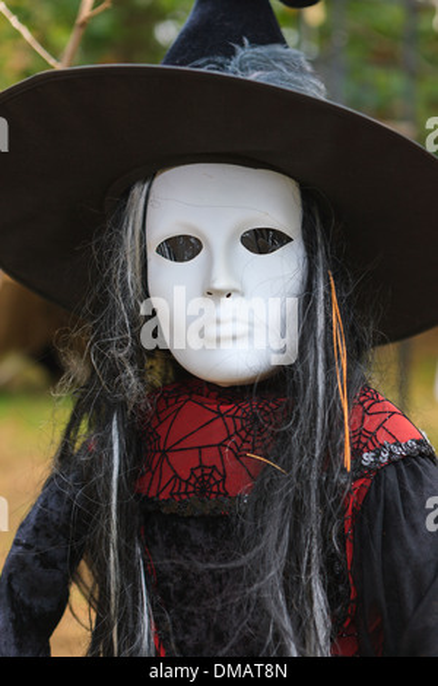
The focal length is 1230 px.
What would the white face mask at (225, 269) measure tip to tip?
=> 22 cm.
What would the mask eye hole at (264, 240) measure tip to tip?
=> 5 cm.
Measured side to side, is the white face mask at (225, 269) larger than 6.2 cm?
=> yes
